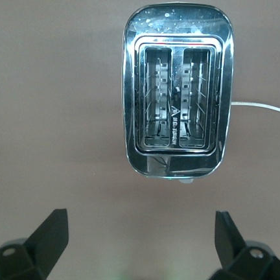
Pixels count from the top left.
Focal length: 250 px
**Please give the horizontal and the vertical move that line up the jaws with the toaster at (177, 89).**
Needs 0.04 m to the right and 0.09 m up to point at the toaster at (177, 89).

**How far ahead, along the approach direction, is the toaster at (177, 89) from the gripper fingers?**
0.20 m.

